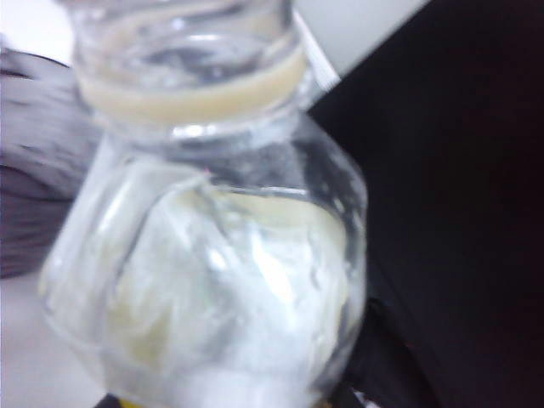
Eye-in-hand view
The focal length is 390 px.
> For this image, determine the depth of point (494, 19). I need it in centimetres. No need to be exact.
21
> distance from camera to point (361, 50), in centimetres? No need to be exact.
37
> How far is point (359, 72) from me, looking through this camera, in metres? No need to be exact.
0.27
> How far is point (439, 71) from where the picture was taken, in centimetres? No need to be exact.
24
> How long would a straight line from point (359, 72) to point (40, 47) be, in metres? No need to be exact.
0.25
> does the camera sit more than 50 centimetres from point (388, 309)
Nope
